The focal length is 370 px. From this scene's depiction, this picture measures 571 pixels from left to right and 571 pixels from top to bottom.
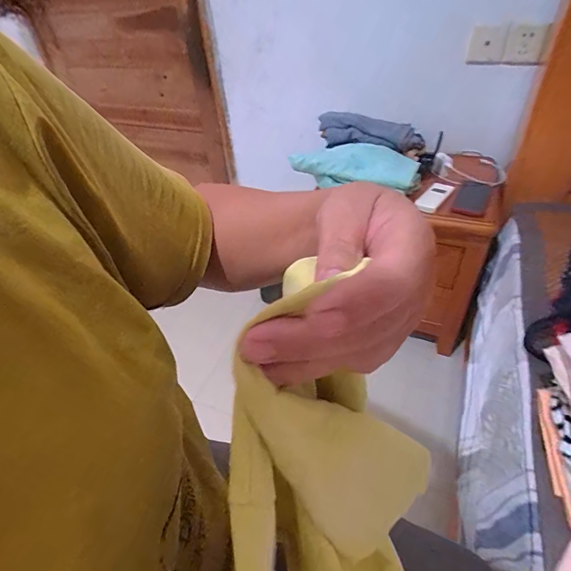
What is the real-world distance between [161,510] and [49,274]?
13.7 cm

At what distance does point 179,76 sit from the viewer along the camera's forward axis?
141.6 centimetres

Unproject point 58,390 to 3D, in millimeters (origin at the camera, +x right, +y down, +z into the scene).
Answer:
(-98, 45, 158)

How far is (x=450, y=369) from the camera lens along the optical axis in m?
1.20

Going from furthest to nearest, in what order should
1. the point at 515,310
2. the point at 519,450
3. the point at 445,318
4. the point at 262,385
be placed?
the point at 445,318 > the point at 515,310 > the point at 519,450 > the point at 262,385

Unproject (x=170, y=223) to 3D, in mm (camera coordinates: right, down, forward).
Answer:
(-84, -45, 268)

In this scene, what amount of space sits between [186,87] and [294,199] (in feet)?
4.60

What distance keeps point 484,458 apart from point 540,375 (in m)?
0.18

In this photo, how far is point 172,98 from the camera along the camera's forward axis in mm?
1486

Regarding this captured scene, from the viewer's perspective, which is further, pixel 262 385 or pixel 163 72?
pixel 163 72

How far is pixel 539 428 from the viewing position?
50.6 centimetres

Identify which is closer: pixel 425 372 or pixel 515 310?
pixel 515 310

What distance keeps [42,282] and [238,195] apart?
205 mm

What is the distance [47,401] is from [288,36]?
133.9 cm

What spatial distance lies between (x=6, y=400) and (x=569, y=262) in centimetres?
77.5

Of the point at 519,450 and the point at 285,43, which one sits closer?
the point at 519,450

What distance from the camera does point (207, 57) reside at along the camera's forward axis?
51.86 inches

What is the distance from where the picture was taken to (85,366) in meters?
0.17

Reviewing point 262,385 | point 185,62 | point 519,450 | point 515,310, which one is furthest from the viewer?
point 185,62

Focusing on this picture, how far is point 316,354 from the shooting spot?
0.14 metres

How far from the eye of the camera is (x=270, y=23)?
3.908ft

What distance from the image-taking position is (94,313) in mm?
183

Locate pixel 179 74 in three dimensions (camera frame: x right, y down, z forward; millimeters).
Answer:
(-405, -809, 1412)
